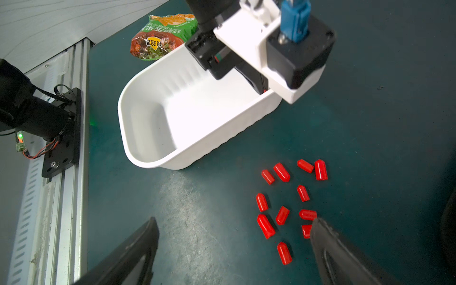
Question: distance from fingertips to the white storage box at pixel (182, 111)?
Answer: About 25 centimetres.

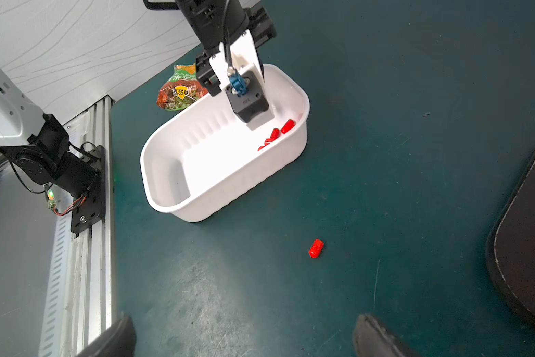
Question: distance from fingertips to the white storage box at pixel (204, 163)?
Answer: About 34 centimetres.

